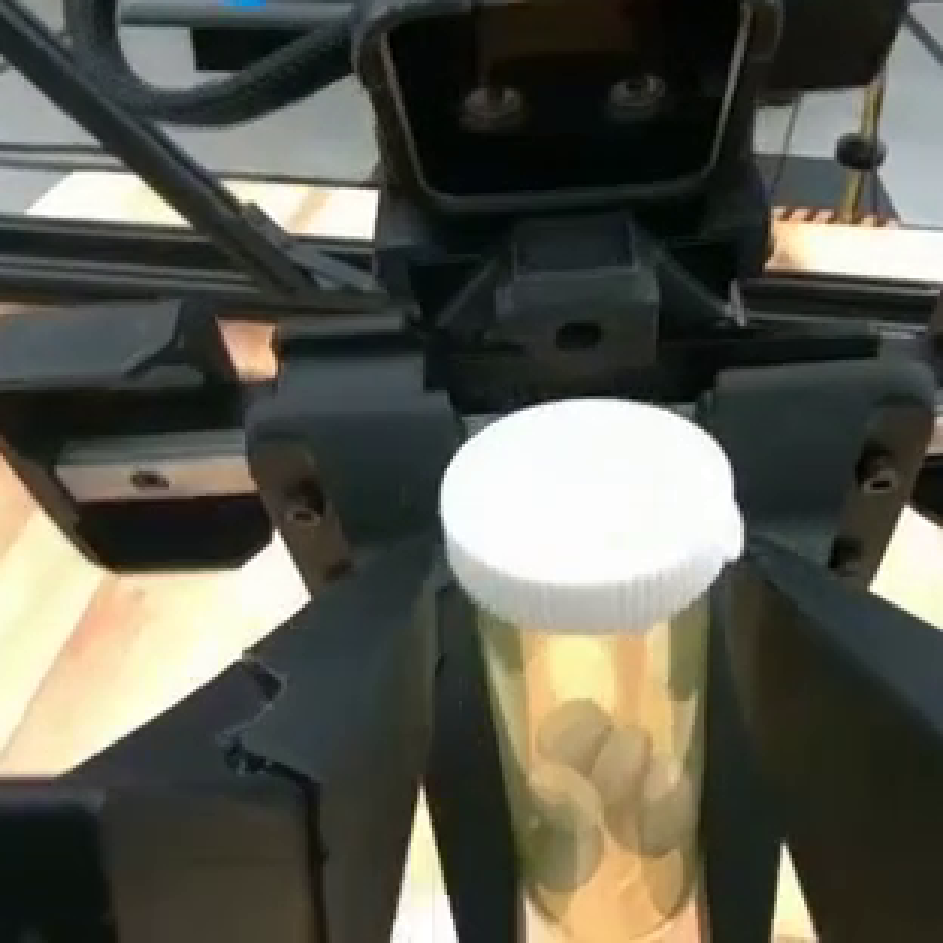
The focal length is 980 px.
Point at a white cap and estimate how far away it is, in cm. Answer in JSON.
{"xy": [590, 518], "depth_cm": 8.1}
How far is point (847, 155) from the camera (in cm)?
123.6
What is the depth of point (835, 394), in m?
0.125
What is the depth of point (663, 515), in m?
0.081
